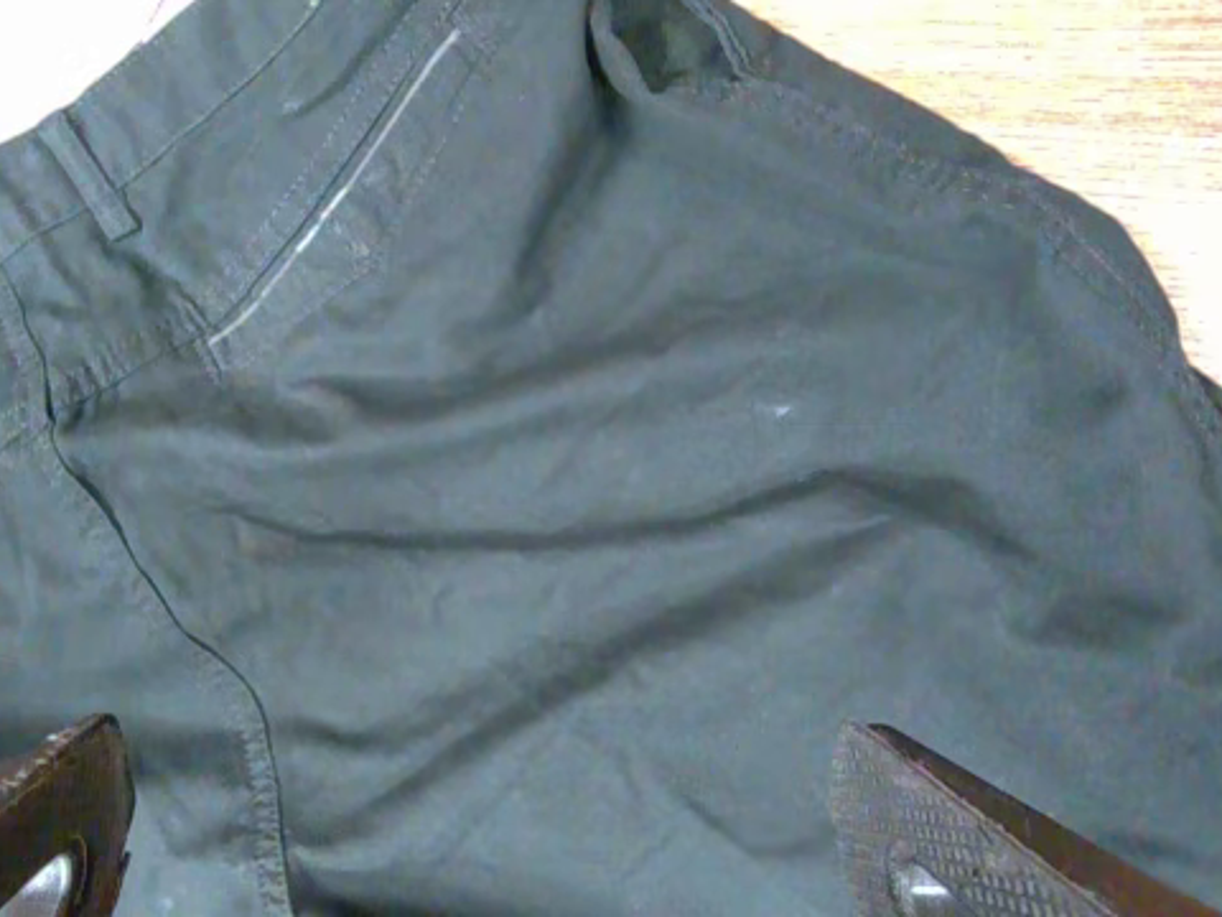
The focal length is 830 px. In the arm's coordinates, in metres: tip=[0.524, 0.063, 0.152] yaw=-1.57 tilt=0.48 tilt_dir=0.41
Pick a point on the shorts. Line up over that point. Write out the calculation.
Shorts: pixel (533, 485)
Spot straight below the gripper: (610, 578)
Gap right in the image ≈ -0.023 m
Gap up in the image ≈ 0.028 m
Image right, in the arm's axes = (cos(yaw), sin(yaw)) = (cos(-1.57), sin(-1.57)) = (0.001, -1.000)
Image up, in the arm's axes = (-sin(yaw), cos(yaw)) = (1.000, 0.001)
Move = gap right × image right + gap up × image up = -0.023 × (0.001, -1.000) + 0.028 × (1.000, 0.001) = (0.028, 0.023) m
Target = tip + move = (0.524, 0.063) + (0.028, 0.023) = (0.552, 0.086) m
Distance to move = √(0.028² + 0.023²) = 0.036 m
Lined up already (within 0.02 m)? 0.036 ≥ 0.02, so no
